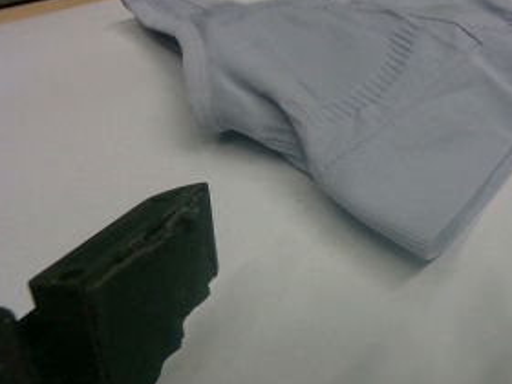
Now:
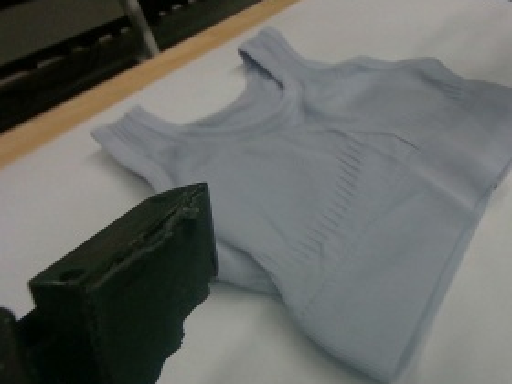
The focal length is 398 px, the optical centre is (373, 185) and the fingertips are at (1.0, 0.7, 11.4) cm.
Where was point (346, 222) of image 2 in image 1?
[390, 95]
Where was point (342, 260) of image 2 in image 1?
[382, 128]
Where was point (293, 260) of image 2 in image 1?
[323, 116]
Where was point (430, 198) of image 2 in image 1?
[489, 93]
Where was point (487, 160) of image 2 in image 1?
out of view
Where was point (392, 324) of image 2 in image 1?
[433, 201]
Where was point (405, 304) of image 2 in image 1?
[449, 187]
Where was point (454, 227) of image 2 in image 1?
out of view
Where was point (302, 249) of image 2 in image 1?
[335, 110]
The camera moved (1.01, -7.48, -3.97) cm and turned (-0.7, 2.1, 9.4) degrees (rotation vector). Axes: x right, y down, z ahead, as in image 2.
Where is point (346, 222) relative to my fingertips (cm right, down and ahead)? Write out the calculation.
Match in image 1: (390, 95)
Lens distortion: small
Without the rotation = (390, 95) rotated by (0.7, -2.1, -9.4) degrees = (360, 90)
Shift in y = 90 - 222 = -132 px
Pixels from centre = 90 - 185 = -95 px
Depth = (focal length * move down - pixels from centre * move ahead) / shift = (398 * (-7.48) - (-95) * (-3.97)) / (-132) = (-2977.04 - 377.15) / (-132) = -3354.19 / (-132) = 25.4 cm
Right of the camera = (x - centre x) * depth / focal length = (346 - 373) * 25.4 / 398 = -1.7 cm
Down from the camera = (y - centre y) * depth / focal length = (222 - 185) * 25.4 / 398 = 2.4 cm
From the fingertips = (right, down, depth) - fingertips = (-1.7, 2.4, 25.4) - (1.0, 0.7, 11.4) = (-2.7, 1.7, 14.0) cm
Between the fingers? no
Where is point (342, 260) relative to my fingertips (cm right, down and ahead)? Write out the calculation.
Match in image 1: (382, 128)
Lens distortion: small
Without the rotation = (382, 128) rotated by (0.7, -2.1, -9.4) degrees = (358, 124)
Shift in y = 124 - 260 = -136 px
Pixels from centre = 124 - 185 = -61 px
Depth = (focal length * move down - pixels from centre * move ahead) / shift = (398 * (-7.48) - (-61) * (-3.97)) / (-136) = (-2977.04 - 242.17) / (-136) = -3219.21 / (-136) = 23.7 cm
Right of the camera = (x - centre x) * depth / focal length = (342 - 373) * 23.7 / 398 = -1.8 cm
Down from the camera = (y - centre y) * depth / focal length = (260 - 185) * 23.7 / 398 = 4.5 cm
From the fingertips = (right, down, depth) - fingertips = (-1.8, 4.5, 23.7) - (1.0, 0.7, 11.4) = (-2.8, 3.8, 12.3) cm
Between the fingers? no
